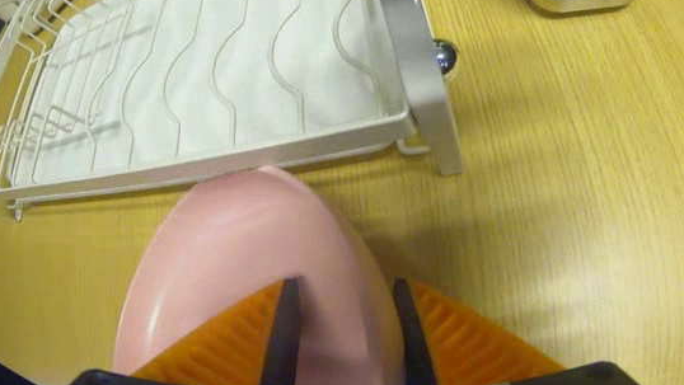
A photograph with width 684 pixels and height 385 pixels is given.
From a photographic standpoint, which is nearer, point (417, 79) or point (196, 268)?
point (417, 79)

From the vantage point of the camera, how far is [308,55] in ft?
0.795

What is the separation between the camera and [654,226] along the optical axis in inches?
5.97

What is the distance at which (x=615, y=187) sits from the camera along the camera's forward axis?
164 millimetres

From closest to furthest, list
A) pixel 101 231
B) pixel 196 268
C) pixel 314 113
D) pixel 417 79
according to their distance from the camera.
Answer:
pixel 417 79 < pixel 196 268 < pixel 314 113 < pixel 101 231

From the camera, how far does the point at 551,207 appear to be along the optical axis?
0.175 metres

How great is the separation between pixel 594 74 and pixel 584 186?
0.070m

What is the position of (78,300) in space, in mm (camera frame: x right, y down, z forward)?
(-203, 108, 270)

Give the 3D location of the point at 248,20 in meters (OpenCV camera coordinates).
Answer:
(-0.068, -0.138, 0.268)

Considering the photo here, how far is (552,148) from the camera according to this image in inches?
7.13

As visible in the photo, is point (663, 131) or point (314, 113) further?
point (314, 113)

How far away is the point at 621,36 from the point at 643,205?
10.8cm

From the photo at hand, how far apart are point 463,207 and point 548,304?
0.066m

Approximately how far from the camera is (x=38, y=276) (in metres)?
0.303

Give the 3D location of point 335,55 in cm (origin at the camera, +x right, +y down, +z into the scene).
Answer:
(-0.4, -9.4, 23.6)

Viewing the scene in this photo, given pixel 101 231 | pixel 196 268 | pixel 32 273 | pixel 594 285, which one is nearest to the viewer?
pixel 594 285

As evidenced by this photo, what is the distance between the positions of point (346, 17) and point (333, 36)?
0.071 feet

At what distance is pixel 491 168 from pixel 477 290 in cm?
6.6

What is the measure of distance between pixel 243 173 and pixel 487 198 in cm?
11.5

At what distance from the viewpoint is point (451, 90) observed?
0.208 m

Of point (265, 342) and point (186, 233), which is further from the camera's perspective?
point (186, 233)

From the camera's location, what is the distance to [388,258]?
19.7cm

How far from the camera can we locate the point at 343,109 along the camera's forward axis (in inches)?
8.83
